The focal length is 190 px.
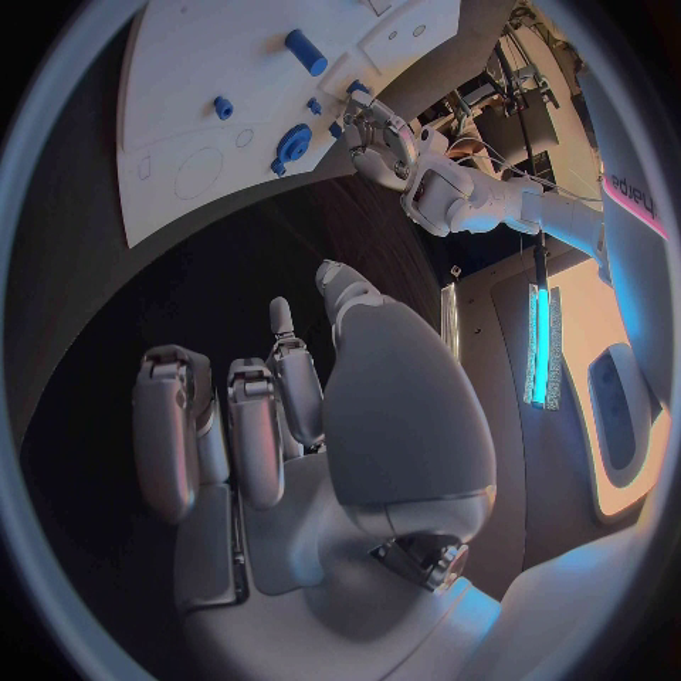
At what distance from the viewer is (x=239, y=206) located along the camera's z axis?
304 mm

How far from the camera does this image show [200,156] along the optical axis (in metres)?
0.137

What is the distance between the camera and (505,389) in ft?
4.175

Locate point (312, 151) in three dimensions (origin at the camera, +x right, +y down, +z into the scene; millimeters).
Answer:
(-45, -304, 313)

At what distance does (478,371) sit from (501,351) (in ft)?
0.975

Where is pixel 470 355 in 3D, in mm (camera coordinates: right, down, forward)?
(1426, 127, 1734)

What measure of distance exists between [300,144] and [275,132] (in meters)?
0.047

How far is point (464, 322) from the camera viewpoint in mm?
2022

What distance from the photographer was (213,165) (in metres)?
0.163

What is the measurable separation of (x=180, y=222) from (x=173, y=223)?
0.015 m

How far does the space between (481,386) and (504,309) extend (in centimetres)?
85.7

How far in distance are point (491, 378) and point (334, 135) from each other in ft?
6.400

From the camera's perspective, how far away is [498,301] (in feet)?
5.844

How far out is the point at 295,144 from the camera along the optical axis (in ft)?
0.756

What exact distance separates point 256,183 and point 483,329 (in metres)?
2.341

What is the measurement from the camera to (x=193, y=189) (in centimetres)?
16.7

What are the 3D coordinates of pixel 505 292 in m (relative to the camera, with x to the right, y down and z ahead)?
(2.057, -0.459, 1.750)

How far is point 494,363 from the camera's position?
4.856 feet
